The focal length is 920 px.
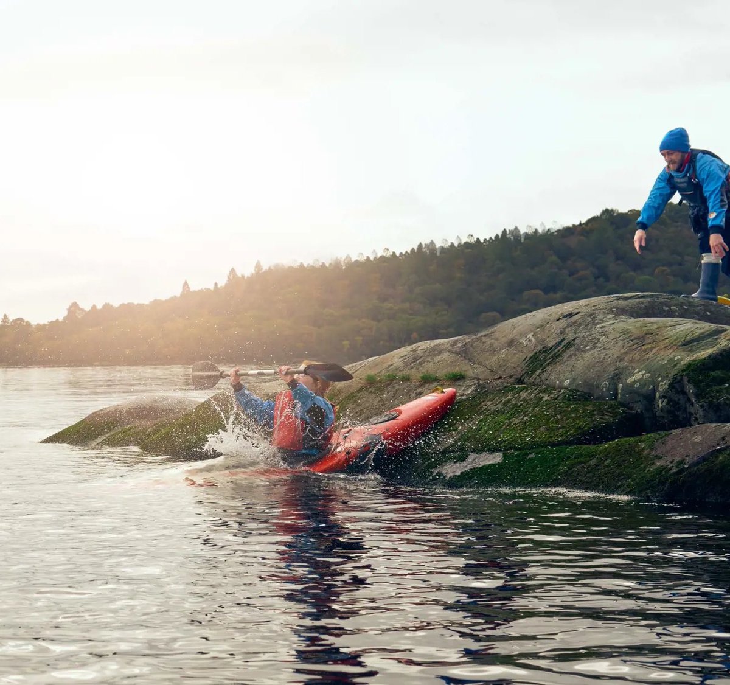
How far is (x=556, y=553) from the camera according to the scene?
25.0 feet

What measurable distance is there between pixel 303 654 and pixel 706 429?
22.3ft

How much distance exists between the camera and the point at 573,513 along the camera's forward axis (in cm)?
947

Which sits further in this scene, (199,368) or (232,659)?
(199,368)

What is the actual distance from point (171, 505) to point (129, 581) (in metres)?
3.80

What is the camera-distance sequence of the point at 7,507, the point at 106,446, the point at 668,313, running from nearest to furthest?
the point at 7,507 → the point at 668,313 → the point at 106,446

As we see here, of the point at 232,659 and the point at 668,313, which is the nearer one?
the point at 232,659

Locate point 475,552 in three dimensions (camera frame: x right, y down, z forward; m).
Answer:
(0.93, 1.77, 7.73)

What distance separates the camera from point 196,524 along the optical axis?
368 inches

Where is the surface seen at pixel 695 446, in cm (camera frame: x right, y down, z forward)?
(369, 117, 1023)

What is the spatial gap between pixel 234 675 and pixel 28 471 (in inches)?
417

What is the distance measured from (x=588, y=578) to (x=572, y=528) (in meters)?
2.02

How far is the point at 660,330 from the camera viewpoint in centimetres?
1258

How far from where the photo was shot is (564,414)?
12.2 metres

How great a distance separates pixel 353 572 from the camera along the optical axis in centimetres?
710

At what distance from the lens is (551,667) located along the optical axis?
189 inches

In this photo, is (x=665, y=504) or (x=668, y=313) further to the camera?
(x=668, y=313)

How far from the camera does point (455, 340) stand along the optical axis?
1560cm

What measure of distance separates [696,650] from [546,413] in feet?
24.5

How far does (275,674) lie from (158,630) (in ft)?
3.68

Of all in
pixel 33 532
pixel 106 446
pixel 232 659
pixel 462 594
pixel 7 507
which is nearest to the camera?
pixel 232 659

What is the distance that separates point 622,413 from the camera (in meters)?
11.9

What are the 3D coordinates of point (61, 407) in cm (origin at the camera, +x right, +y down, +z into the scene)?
(-1025, 221, 3092)
